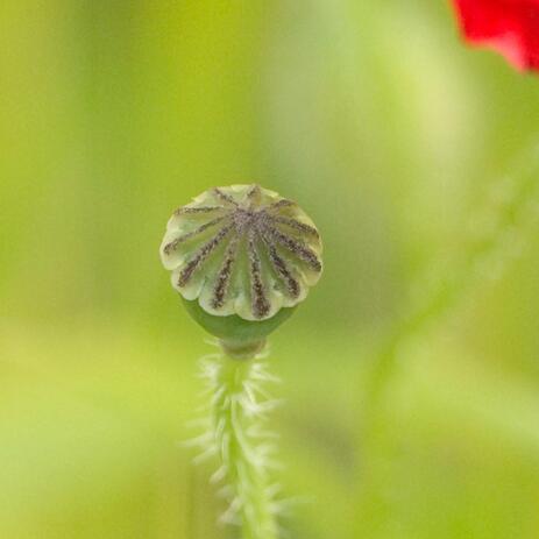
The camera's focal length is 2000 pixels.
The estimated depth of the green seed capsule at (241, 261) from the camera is 13.8 centimetres.
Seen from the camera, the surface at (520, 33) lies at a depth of 14.8 centimetres.
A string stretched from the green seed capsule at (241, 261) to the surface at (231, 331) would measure 0.5 centimetres.
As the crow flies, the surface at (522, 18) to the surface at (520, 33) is 0.1 centimetres.
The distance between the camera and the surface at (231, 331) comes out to 13.9 centimetres.
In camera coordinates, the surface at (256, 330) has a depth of 13.9 centimetres.
